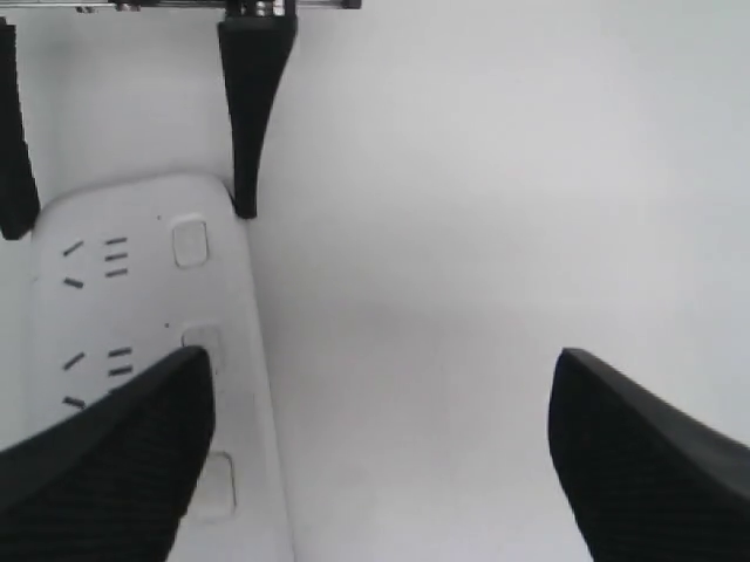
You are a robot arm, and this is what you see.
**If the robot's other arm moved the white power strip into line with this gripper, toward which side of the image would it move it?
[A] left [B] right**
[B] right

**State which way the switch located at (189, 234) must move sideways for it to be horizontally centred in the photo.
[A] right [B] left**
[A] right

